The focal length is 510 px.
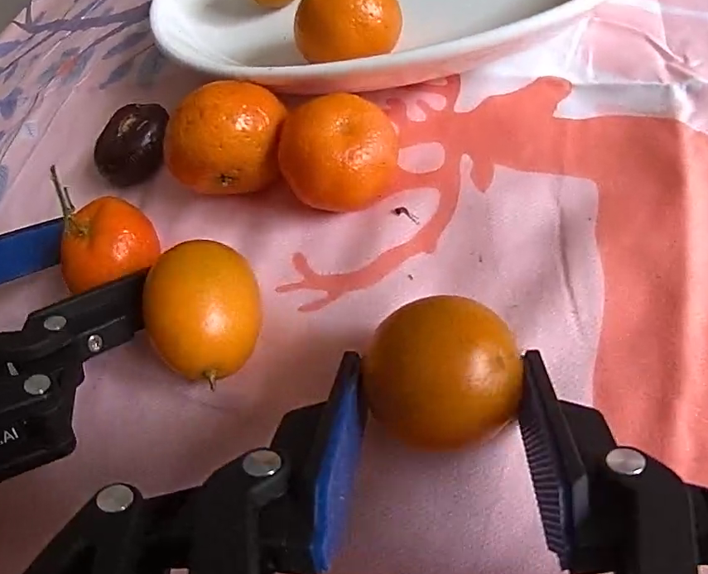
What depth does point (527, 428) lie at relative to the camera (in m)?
0.100

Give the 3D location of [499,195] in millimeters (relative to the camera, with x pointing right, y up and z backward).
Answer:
(44, 28, -150)

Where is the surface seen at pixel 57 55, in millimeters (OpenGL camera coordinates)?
(-244, 171, -324)

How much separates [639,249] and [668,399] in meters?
0.044

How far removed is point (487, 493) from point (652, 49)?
6.73 inches

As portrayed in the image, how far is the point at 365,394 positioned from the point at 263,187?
3.59 inches

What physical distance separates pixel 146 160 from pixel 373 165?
0.108 m

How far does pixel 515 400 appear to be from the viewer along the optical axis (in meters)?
0.103

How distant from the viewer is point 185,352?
13.0 centimetres

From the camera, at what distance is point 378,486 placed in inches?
4.83

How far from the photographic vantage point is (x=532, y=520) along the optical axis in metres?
0.107

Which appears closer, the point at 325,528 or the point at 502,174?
the point at 325,528

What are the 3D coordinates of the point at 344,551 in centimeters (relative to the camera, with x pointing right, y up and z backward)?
(-0.5, -6.7, -11.7)

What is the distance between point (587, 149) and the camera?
0.147m

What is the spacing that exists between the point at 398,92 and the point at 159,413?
14.2 centimetres

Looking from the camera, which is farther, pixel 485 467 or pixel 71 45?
pixel 71 45

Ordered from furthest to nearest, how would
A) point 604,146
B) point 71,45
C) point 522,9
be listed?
point 71,45 > point 522,9 > point 604,146

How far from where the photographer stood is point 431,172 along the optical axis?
6.38 inches

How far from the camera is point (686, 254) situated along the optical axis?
121 millimetres

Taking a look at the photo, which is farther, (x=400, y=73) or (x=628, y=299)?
(x=400, y=73)

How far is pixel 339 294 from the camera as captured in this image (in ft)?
0.499

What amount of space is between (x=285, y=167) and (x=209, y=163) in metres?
0.026

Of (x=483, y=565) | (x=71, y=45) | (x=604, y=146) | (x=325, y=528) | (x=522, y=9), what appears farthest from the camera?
(x=71, y=45)
